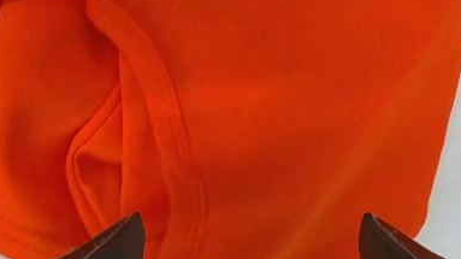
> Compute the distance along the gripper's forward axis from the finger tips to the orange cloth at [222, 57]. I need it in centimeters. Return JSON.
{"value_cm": 9.3}
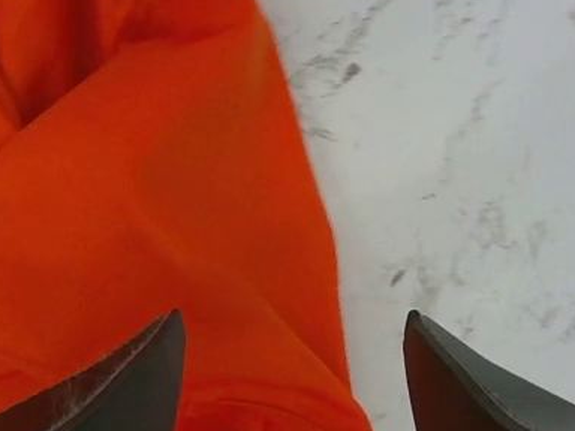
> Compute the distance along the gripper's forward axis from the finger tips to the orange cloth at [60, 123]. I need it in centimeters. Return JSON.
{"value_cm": 10.5}
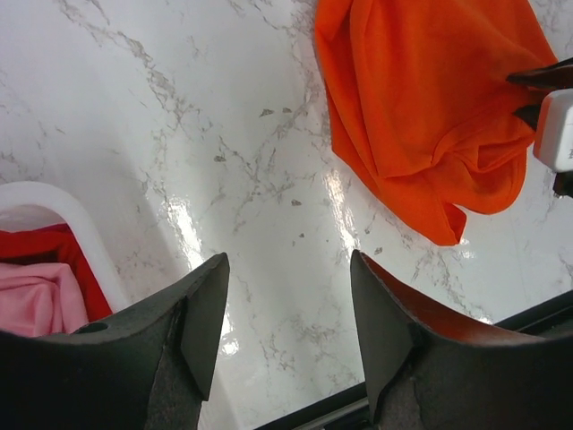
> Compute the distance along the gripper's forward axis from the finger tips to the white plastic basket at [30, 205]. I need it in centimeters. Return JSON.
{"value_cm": 6.0}
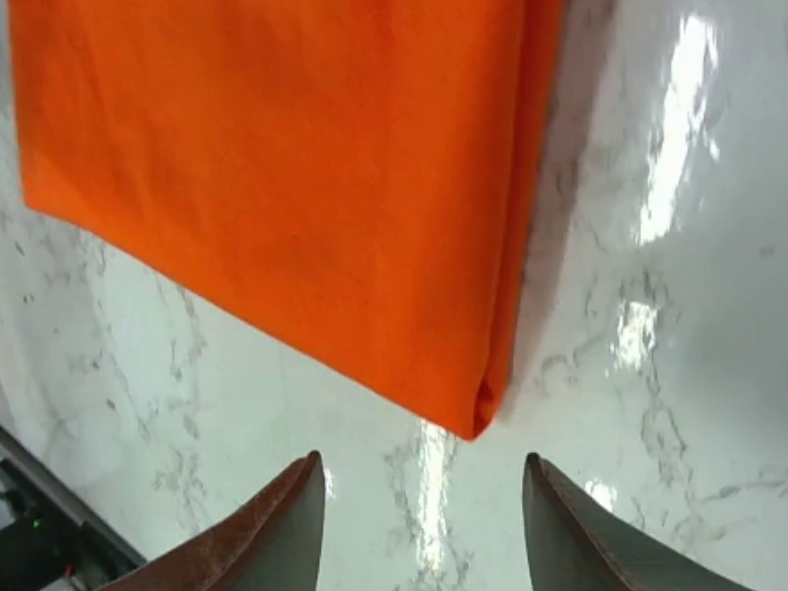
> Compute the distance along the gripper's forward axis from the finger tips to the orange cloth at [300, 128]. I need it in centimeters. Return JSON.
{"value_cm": 8.4}
